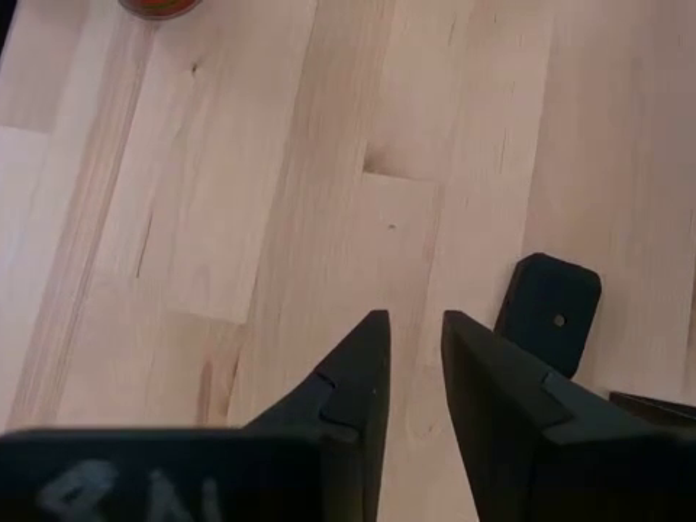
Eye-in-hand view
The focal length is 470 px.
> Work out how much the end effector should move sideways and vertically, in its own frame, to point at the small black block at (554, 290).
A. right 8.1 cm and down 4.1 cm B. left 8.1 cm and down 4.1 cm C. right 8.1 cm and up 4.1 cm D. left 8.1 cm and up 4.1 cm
A
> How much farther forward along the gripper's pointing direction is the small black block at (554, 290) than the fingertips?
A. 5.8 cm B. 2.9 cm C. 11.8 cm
C
